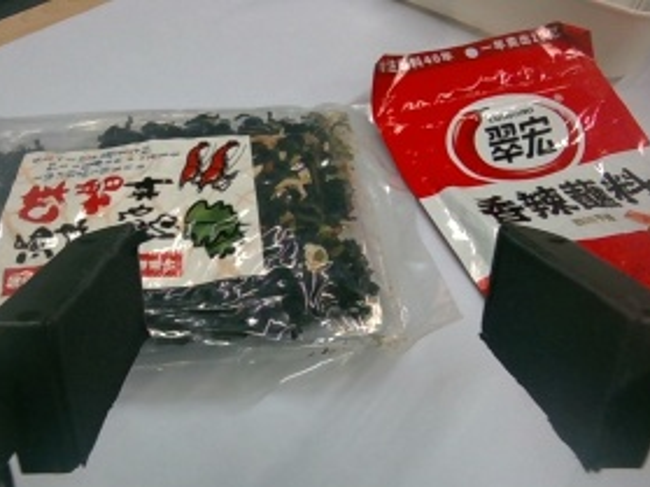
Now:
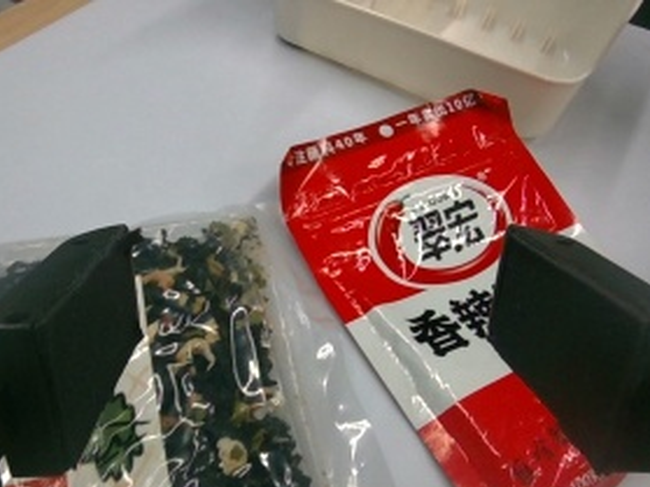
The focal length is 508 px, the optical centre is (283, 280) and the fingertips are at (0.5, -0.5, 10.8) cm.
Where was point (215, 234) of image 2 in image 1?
[312, 119]
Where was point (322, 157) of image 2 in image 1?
[411, 68]
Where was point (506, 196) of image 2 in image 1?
[581, 116]
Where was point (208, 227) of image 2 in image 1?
[307, 115]
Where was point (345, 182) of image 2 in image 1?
[430, 91]
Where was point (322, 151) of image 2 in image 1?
[412, 64]
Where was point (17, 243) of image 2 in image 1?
[149, 111]
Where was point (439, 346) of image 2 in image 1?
[502, 219]
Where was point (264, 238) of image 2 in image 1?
[354, 128]
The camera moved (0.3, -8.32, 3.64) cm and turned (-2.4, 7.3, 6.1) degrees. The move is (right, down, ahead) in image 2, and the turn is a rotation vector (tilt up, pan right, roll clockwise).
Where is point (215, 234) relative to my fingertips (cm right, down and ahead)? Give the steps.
Match in image 1: (312, 119)
Lens distortion: small
Without the rotation = (312, 119) rotated by (2.4, -7.3, -6.1) degrees = (228, 96)
Shift in y = 96 - 234 = -138 px
Pixels from centre = 96 - 280 = -184 px
Depth = (focal length · move down - pixels from centre · move ahead) / shift = (508 · (-8.32) - (-184) · 3.64) / (-138) = (-4226.56 - (-669.76)) / (-138) = -3556.8 / (-138) = 25.8 cm
Right of the camera = (x - centre x) · depth / focal length = (215 - 283) · 25.8 / 508 = -3.5 cm
Down from the camera = (y - centre y) · depth / focal length = (234 - 280) · 25.8 / 508 = -2.3 cm
Offset = (right, down, depth) - fingertips = (-3.5, -2.3, 25.8) - (0.5, -0.5, 10.8) = (-4.0, -1.8, 15.0) cm
Would closing now pinch that exact spot? no
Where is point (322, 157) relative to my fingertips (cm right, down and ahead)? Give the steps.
Match in image 1: (411, 68)
Lens distortion: small
Without the rotation = (411, 68) rotated by (2.4, -7.3, -6.1) degrees = (322, 38)
Shift in y = 38 - 157 = -119 px
Pixels from centre = 38 - 280 = -242 px
Depth = (focal length · move down - pixels from centre · move ahead) / shift = (508 · (-8.32) - (-242) · 3.64) / (-119) = (-4226.56 - (-880.88)) / (-119) = -3345.68 / (-119) = 28.1 cm
Right of the camera = (x - centre x) · depth / focal length = (322 - 283) · 28.1 / 508 = 2.2 cm
Down from the camera = (y - centre y) · depth / focal length = (157 - 280) · 28.1 / 508 = -6.8 cm
Offset = (right, down, depth) - fingertips = (2.2, -6.8, 28.1) - (0.5, -0.5, 10.8) = (1.7, -6.3, 17.3) cm
Would closing now pinch that exact spot? no
